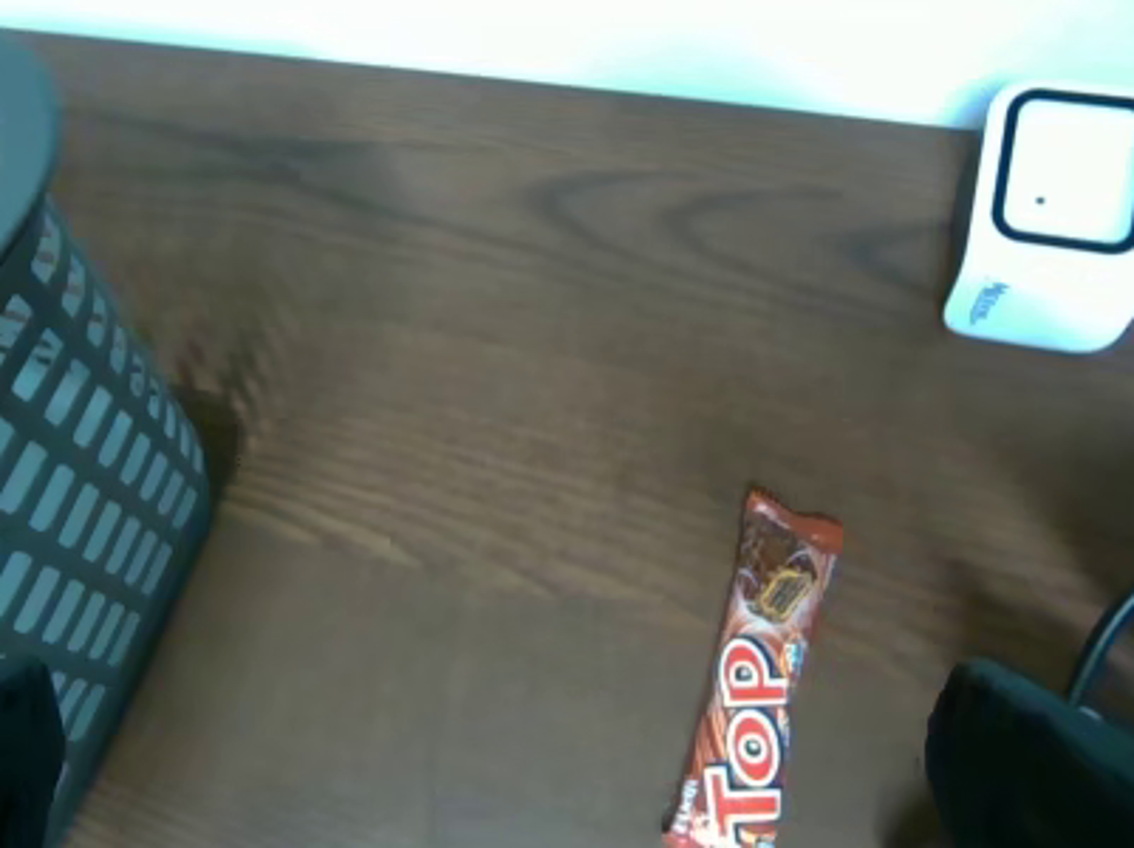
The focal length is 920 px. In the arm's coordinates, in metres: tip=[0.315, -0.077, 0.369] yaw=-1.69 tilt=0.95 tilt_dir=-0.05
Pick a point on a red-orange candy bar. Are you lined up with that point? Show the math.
Red-orange candy bar: at (728, 804)
Spot straight below the gripper: (560, 837)
Offset right in the image ≈ 0.076 m
Offset up in the image ≈ 0.013 m
Image right, in the arm's axes = (cos(yaw), sin(yaw)) = (cos(-1.69), sin(-1.69)) = (-0.119, -0.993)
Image up, in the arm's axes = (-sin(yaw), cos(yaw)) = (0.993, -0.119)
Move = offset right × image right + offset up × image up = 0.076 × (-0.119, -0.993) + 0.013 × (0.993, -0.119) = (0.004, -0.077) m
Goal = tip + move = (0.315, -0.077) + (0.004, -0.077) = (0.319, -0.154) m
Length of the move = √(0.004² + (-0.077)²) = 0.077 m
Lined up (within 0.02 m)? 0.077 ≥ 0.02, so no
